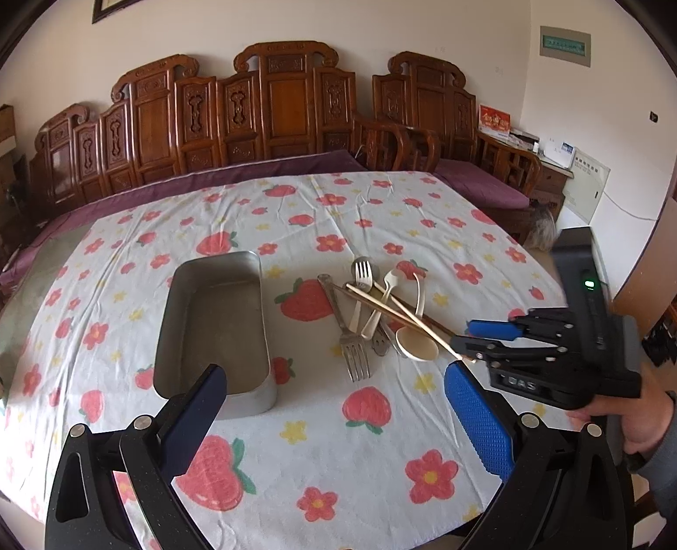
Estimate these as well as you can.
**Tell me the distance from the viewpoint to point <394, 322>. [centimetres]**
33.9 centimetres

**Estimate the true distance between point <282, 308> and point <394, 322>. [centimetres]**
14.8 centimetres

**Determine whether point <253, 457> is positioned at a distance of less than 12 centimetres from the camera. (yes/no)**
no

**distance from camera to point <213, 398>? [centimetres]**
9.4 centimetres

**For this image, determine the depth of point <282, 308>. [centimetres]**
35.0 centimetres

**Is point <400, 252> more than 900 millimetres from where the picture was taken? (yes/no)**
no

